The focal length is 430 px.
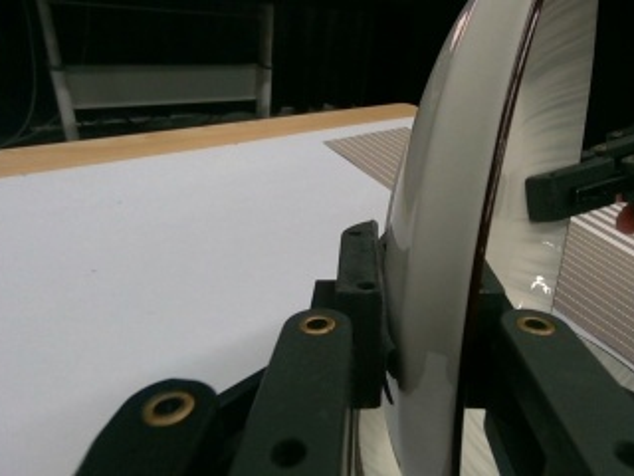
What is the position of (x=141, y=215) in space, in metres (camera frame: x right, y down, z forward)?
(-0.145, -0.019, 0.375)

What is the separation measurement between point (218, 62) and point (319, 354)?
72.73 inches

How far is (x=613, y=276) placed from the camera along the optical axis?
37.6 centimetres

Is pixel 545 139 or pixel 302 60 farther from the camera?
pixel 302 60

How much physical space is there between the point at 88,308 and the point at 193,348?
0.247ft

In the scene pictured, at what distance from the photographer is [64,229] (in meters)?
0.350

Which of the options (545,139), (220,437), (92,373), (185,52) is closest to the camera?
(220,437)

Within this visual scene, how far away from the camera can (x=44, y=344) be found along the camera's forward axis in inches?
10.35

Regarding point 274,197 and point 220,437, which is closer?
point 220,437

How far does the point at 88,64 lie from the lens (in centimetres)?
151.5

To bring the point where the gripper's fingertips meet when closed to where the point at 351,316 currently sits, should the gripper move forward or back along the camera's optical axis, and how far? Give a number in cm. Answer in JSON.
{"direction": "back", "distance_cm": 3.3}

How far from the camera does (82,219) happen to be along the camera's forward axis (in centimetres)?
36.2

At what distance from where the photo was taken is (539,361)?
0.059 m

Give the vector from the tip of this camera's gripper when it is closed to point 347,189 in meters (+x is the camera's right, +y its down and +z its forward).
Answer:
(0.012, -0.058, 0.339)

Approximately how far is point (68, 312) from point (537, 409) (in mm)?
295

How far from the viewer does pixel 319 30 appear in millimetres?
1817

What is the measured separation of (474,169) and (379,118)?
636 mm

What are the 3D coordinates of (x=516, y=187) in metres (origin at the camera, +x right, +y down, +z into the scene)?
(0.097, -0.024, 0.200)

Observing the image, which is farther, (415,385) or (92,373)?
(92,373)

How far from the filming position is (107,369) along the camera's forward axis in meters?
0.253

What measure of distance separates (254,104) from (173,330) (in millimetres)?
1772

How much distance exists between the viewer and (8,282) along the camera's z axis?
299 mm

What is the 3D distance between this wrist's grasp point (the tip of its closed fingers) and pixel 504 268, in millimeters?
114

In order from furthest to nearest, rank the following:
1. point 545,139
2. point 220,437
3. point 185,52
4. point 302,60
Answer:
point 302,60
point 185,52
point 545,139
point 220,437

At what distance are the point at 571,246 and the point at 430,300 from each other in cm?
41.5

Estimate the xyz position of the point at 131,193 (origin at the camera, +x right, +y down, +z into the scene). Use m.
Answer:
(-0.164, -0.040, 0.401)

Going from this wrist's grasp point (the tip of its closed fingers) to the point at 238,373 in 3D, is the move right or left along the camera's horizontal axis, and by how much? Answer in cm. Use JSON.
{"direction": "left", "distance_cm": 6.6}
